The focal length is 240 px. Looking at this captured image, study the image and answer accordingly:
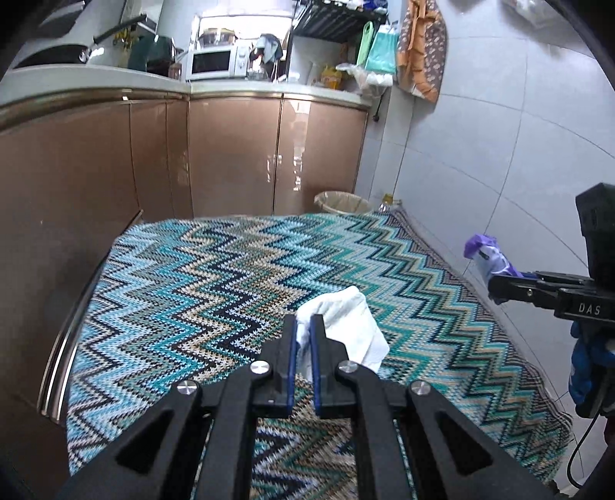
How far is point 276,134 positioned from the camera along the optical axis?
102.9 cm

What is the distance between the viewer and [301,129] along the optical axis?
3.389 feet

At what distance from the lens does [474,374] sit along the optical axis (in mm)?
207

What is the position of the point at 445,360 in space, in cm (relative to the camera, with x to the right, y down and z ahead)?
(16.8, 12.2, 22.5)

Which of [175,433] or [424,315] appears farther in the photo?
[424,315]

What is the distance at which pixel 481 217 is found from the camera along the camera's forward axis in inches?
24.78

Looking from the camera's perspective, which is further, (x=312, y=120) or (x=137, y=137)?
(x=312, y=120)

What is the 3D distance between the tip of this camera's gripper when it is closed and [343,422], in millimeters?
120

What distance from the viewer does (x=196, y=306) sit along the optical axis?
25.3cm

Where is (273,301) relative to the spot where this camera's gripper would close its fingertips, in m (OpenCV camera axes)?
(-0.036, 0.017, 0.149)

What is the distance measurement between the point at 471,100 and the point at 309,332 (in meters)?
0.967

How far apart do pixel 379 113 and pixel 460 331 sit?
41.48 inches

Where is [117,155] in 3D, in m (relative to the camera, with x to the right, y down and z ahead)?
(-0.418, -0.231, 0.364)

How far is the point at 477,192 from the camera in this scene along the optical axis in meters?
0.631

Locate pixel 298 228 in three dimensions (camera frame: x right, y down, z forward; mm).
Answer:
(-10, -53, 416)

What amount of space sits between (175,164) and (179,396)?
0.989m

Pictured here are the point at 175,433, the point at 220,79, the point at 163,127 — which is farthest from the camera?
the point at 220,79

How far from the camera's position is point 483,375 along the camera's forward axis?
0.204 metres

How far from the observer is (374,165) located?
3.518 ft

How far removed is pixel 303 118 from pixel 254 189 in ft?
1.465

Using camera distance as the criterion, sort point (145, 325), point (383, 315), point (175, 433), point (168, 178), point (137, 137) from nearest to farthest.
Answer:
point (175, 433)
point (145, 325)
point (383, 315)
point (137, 137)
point (168, 178)

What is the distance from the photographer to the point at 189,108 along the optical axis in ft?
2.770

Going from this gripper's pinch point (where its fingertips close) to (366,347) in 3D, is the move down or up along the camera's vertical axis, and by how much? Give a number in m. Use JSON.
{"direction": "down", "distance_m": 0.019}

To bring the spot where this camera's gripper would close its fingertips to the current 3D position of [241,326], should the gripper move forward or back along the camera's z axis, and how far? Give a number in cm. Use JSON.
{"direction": "forward", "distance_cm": 11.2}

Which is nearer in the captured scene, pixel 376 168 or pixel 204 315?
pixel 204 315

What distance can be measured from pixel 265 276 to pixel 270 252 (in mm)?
54

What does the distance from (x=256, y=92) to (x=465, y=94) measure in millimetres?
897
